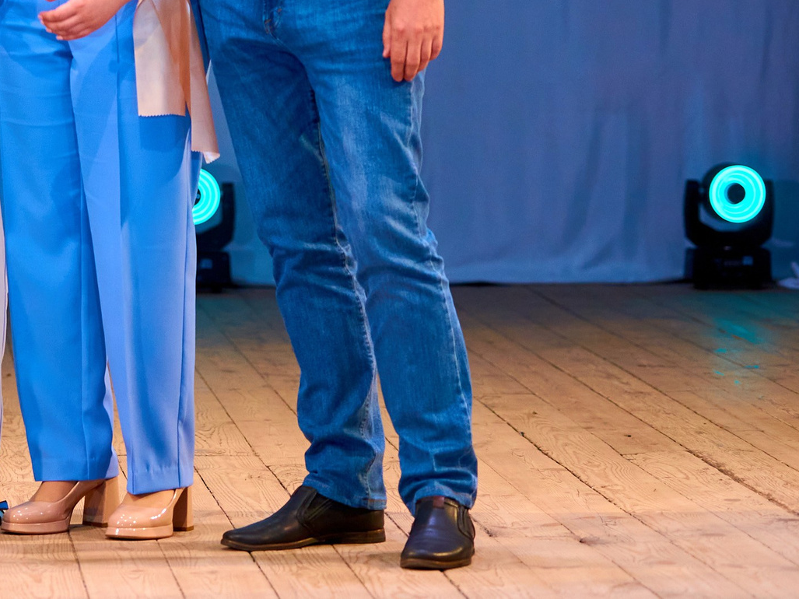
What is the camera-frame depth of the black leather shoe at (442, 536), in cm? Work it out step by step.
Edges: (402, 551), (474, 551)
Physical span across the view ~ 11.6 cm
Span in the image = 474 - 402 = 72 px
Focal length ~ 4150 px
Distance from the camera = focal length * physical span / span in the image = 4150 * 11.6 / 72 = 668.6 cm
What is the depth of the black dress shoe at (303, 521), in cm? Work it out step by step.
Edges: (222, 534), (384, 522)
Physical span across the view ~ 26.5 cm
Span in the image = sqrt((384 - 222)**2 + (534 - 522)**2) = 162 px
Distance from the camera = focal length * physical span / span in the image = 4150 * 26.5 / 162 = 678.9 cm
